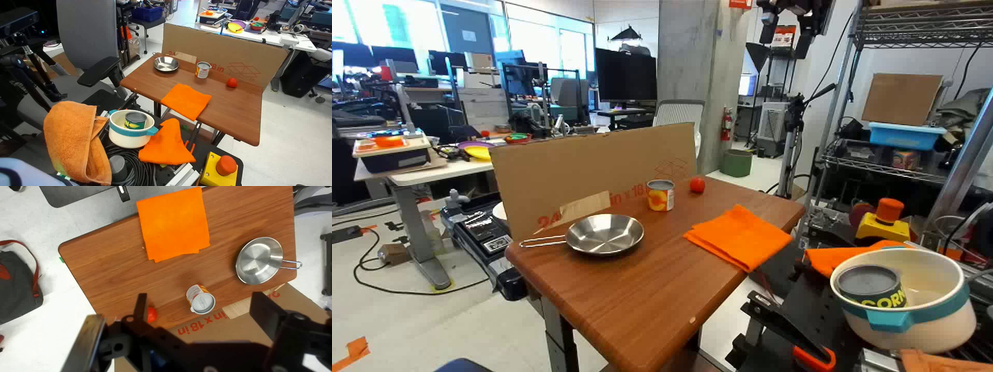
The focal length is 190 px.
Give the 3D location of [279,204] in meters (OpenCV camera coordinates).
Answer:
(0.293, -0.196, 0.496)

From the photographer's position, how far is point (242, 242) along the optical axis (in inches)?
20.55

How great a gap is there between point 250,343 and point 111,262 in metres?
0.430

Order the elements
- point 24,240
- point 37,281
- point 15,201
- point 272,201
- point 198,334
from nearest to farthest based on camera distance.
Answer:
1. point 272,201
2. point 198,334
3. point 15,201
4. point 24,240
5. point 37,281

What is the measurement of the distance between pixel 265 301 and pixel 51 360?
167.2 cm

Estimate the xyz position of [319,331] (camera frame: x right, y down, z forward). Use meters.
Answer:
(0.089, 0.030, 0.111)

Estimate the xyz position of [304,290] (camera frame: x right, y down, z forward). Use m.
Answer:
(1.089, 0.084, 1.507)

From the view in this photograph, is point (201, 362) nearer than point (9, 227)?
Yes

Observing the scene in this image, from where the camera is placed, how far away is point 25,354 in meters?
1.355

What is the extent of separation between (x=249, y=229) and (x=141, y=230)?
11.31 inches

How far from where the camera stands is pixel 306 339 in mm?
89

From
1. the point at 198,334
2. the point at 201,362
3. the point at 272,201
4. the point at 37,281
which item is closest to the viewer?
the point at 201,362

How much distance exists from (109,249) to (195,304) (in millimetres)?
261

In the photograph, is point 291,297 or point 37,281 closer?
point 291,297

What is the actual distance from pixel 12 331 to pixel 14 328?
0.035 metres

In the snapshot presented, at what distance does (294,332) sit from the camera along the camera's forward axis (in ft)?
0.307

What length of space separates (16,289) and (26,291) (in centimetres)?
4.9

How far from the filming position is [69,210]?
1.026 m

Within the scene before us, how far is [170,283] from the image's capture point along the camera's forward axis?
20.92 inches

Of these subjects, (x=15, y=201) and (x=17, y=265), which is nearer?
(x=15, y=201)

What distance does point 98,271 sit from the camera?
1.578 ft

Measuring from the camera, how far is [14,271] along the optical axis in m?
1.044

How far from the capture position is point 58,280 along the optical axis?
3.859 feet
